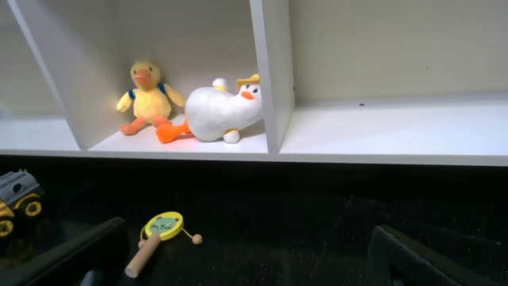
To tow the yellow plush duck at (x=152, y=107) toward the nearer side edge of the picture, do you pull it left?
yes
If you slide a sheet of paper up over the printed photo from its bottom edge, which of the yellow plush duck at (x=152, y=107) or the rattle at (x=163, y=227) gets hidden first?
the rattle
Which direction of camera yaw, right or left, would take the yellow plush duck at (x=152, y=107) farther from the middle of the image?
right
